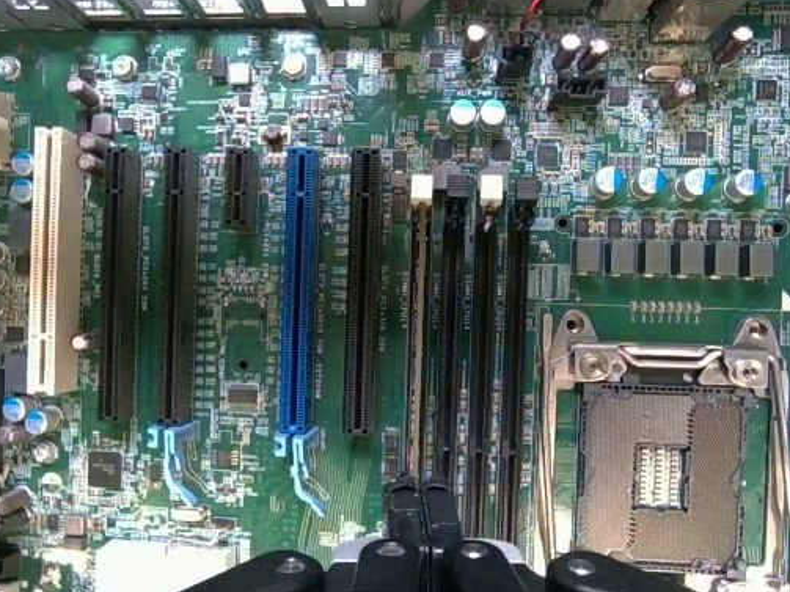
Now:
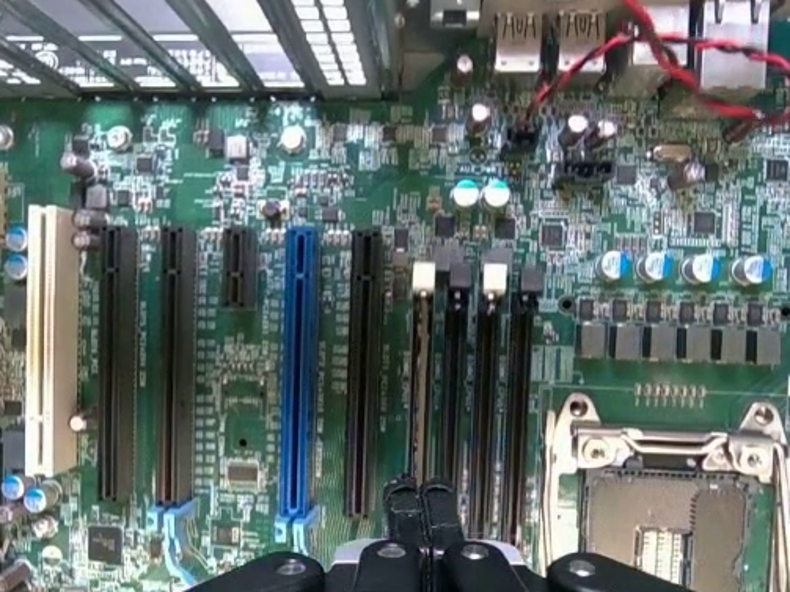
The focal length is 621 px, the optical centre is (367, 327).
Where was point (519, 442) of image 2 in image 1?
[516, 358]
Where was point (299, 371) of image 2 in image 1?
[299, 289]
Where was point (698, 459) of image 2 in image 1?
[694, 373]
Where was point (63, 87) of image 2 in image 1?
[70, 15]
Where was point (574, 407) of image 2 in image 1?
[570, 325]
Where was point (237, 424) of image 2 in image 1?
[238, 347]
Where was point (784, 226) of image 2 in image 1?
[774, 145]
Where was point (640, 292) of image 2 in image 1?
[634, 211]
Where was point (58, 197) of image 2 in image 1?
[64, 123]
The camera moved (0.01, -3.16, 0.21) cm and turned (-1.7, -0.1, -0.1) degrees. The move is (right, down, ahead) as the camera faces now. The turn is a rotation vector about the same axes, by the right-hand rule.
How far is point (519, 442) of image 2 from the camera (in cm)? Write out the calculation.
Same point in image 1: (516, 358)
Lens distortion: small
With the camera's turn undone = (516, 358) rotated by (1.7, 0.1, 0.1) degrees = (517, 340)
Shift in y = 340 - 442 = -102 px
Pixels from centre = 340 - 327 = 13 px
Depth = (focal length × move down - pixels from centre × move ahead) / shift = (621 × (-3.16) - 13 × 0.21) / (-102) = (-1962.36 - 2.73) / (-102) = -1965.09 / (-102) = 19.3 cm
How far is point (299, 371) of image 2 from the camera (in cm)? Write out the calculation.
Same point in image 1: (299, 289)
Lens distortion: small
With the camera's turn undone = (299, 289) rotated by (1.7, 0.1, 0.1) degrees = (300, 270)
Shift in y = 270 - 371 = -101 px
Pixels from centre = 270 - 327 = -57 px
Depth = (focal length × move down - pixels from centre × move ahead) / shift = (621 × (-3.16) - (-57) × 0.21) / (-101) = (-1962.36 - (-11.97)) / (-101) = -1950.39 / (-101) = 19.3 cm
